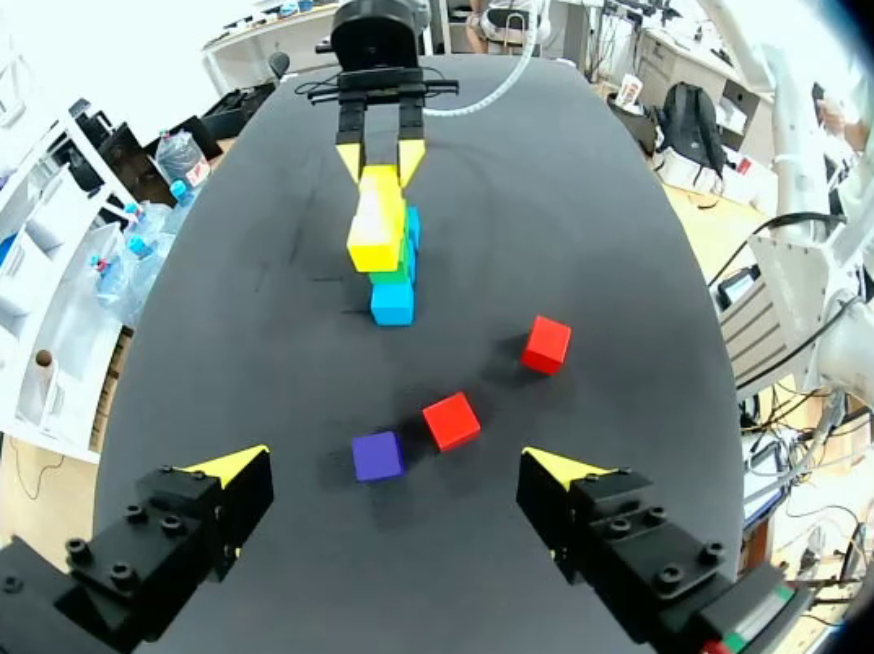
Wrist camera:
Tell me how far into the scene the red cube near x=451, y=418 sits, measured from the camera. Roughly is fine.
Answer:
0.22 m.
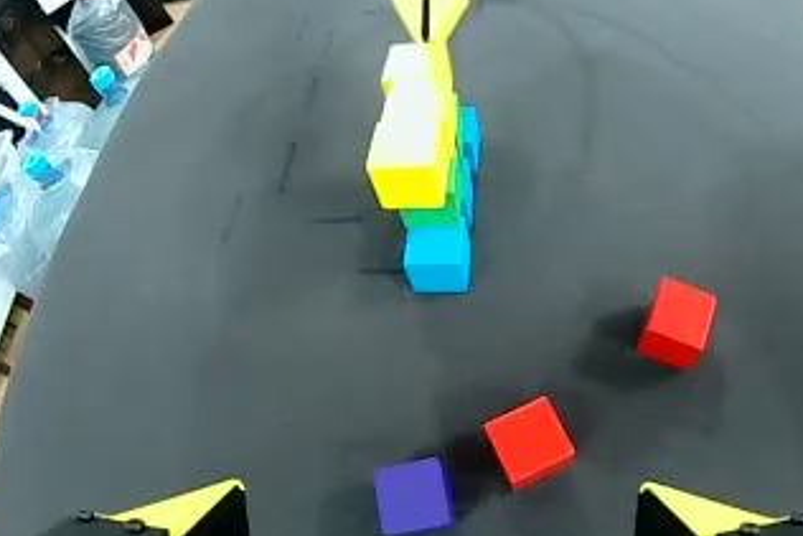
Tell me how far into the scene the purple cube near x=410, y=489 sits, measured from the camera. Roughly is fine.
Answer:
0.22 m.
